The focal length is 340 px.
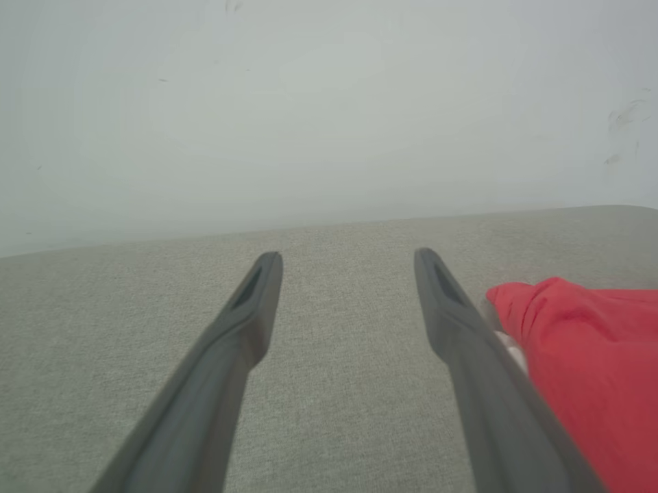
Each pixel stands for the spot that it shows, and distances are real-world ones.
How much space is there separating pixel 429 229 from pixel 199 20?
0.41 meters

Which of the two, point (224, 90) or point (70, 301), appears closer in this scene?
point (70, 301)

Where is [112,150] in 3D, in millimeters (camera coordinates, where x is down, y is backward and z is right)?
(-144, -524, -326)

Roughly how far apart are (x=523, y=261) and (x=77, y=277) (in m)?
0.49

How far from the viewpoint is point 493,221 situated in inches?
17.88

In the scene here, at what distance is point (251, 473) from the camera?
0.20 metres

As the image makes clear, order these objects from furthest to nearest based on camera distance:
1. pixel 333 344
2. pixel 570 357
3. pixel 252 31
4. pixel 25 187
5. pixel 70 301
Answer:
pixel 25 187 > pixel 252 31 > pixel 70 301 > pixel 333 344 > pixel 570 357

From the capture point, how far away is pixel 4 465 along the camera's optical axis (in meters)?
0.21

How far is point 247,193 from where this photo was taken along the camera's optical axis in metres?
0.59

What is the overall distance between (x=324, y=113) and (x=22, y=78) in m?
0.41

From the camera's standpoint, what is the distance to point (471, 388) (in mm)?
65

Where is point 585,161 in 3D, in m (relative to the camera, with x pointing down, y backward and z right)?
(-0.177, -0.636, 0.533)

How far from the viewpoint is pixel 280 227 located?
62.9cm

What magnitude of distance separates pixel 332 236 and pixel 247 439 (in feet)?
0.83

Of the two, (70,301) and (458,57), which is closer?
(70,301)

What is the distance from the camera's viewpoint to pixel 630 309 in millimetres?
258

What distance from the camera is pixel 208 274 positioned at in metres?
0.36

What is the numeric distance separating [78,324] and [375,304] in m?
0.26

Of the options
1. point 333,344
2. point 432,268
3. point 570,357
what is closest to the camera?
point 432,268

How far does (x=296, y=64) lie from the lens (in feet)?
1.59

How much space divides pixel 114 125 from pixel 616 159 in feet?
3.07

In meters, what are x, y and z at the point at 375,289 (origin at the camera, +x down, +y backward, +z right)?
(0.042, -0.330, 0.046)

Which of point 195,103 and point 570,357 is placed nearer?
point 570,357
